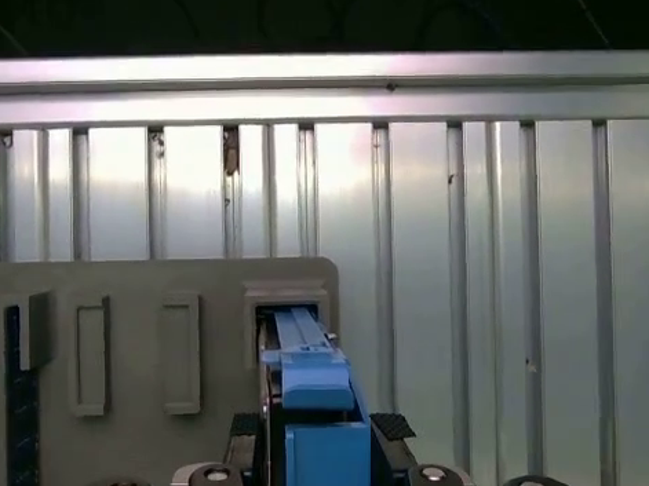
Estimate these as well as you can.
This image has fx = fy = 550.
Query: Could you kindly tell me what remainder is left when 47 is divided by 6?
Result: A remainder of 5
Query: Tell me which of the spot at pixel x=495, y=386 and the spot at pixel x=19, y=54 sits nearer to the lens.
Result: Should be the spot at pixel x=495, y=386.
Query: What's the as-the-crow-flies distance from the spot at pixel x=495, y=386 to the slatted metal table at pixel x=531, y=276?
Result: Roughly 2.5in in a straight line.
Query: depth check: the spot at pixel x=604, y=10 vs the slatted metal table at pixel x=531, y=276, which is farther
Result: The spot at pixel x=604, y=10, it's more distant.
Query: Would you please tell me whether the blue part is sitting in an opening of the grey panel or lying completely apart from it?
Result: The blue part is sitting in an opening of the grey panel.
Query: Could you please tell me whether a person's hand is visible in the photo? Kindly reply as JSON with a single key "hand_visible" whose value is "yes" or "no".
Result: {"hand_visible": "no"}
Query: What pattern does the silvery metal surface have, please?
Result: Parallel grooves
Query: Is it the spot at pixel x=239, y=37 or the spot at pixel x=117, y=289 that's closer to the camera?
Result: The spot at pixel x=117, y=289 is nearer.
